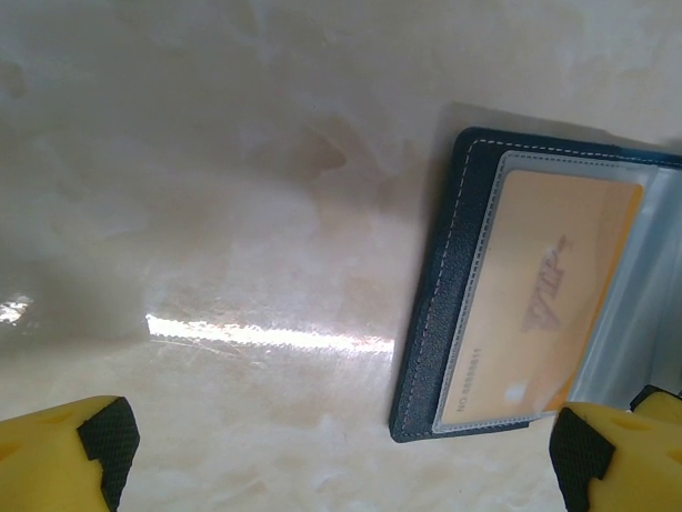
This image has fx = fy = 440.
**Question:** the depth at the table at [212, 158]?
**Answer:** 0.101 metres or so.

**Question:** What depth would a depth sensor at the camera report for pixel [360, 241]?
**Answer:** About 0.121 metres.

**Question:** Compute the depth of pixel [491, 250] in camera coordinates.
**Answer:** Roughly 0.129 metres from the viewpoint.

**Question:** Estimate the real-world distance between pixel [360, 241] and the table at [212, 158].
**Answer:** ~0.045 metres

